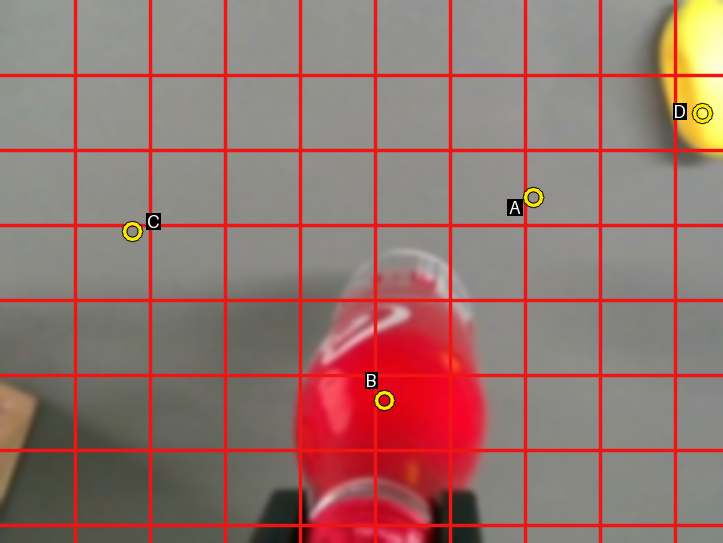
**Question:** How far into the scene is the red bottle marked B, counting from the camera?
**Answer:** Around 17.5 centimetres

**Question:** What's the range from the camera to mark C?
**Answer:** Around 46.5 centimetres

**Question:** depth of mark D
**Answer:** Around 38.2 centimetres

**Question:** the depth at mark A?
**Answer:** Around 44.4 centimetres

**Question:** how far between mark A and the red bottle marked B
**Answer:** Around 29.5 centimetres

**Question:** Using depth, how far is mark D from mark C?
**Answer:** Around 33.0 centimetres

